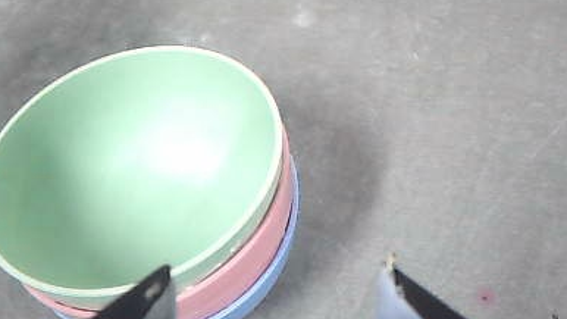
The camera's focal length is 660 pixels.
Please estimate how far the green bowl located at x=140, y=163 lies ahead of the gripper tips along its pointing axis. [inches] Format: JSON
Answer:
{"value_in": 9.8}
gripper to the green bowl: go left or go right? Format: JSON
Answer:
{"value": "left"}
